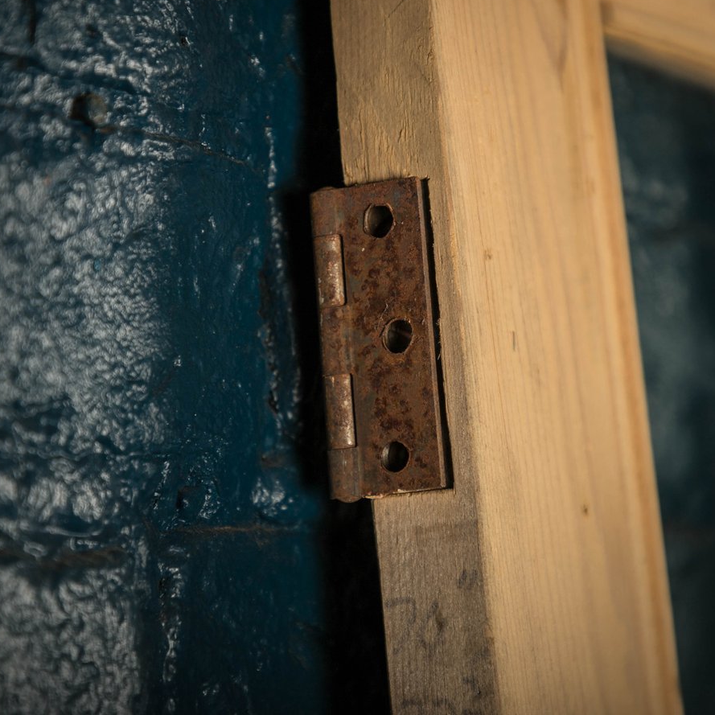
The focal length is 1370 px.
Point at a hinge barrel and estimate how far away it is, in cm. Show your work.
Location: (379, 340)
Edges: (367, 186), (388, 492)
Size in pixels = √((388 − 367)² + (492 − 186)²) = 307 px
True size ≈ 7.4 cm
Distance = focal length × true size / size in pixels = 1370 × 7.4 / 307 = 33.0 cm
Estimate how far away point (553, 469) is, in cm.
34.1
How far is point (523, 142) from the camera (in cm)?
34.7
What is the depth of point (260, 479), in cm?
35.7
